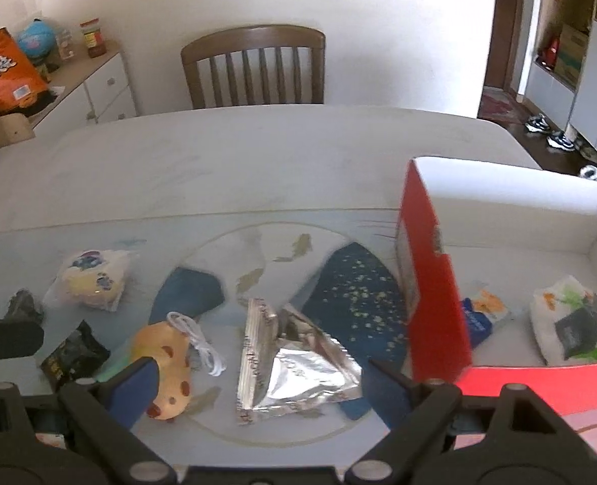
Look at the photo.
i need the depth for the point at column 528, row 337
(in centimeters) approx. 31.5 centimeters
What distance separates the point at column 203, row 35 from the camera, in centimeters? approx. 112.1 centimeters
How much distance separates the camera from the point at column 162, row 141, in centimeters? approx. 59.0 centimeters
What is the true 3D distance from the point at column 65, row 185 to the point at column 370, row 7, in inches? approx. 42.2 inches
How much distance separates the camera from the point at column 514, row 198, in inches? approx. 13.9 inches
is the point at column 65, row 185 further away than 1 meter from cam nope
